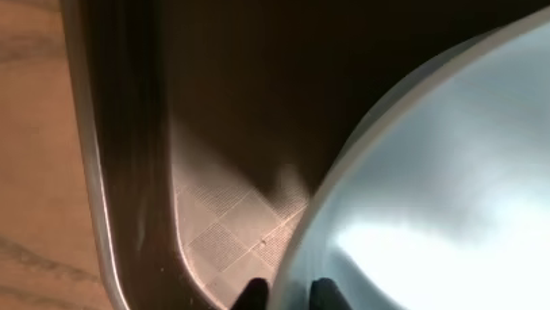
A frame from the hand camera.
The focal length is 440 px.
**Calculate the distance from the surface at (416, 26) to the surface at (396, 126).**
0.9in.

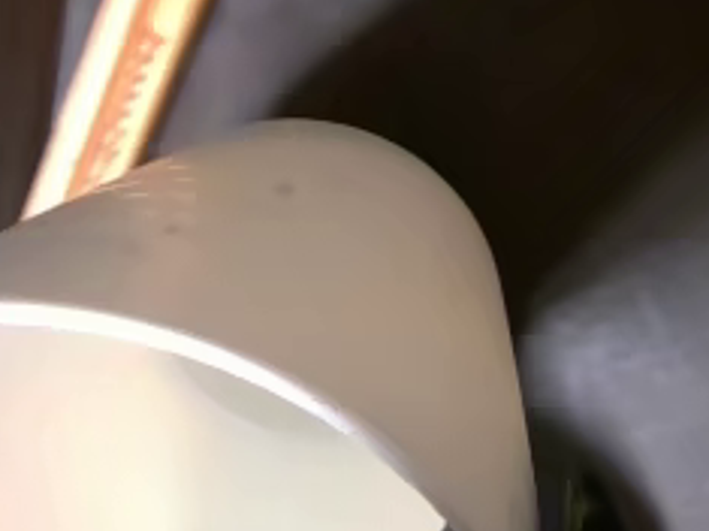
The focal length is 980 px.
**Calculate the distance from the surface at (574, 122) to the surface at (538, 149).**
0.3in.

